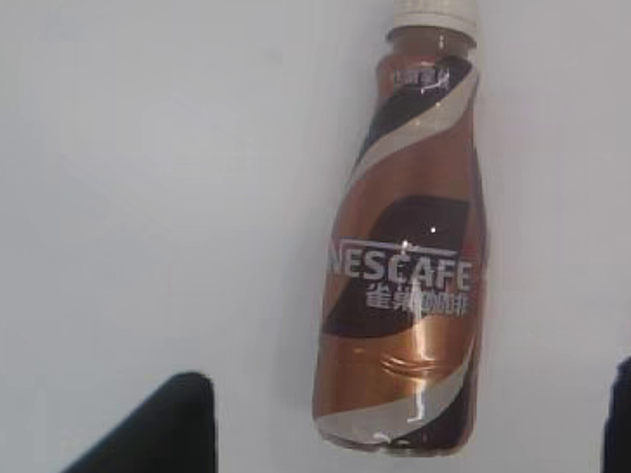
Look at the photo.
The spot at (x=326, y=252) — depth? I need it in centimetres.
Close to 33.6 centimetres.
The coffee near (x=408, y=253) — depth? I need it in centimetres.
Close to 28.0 centimetres.
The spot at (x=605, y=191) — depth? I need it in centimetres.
Close to 33.5 centimetres.
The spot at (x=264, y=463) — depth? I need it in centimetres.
Close to 33.6 centimetres.
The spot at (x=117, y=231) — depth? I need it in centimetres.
Close to 33.8 centimetres.
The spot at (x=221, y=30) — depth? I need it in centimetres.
Close to 33.7 centimetres.
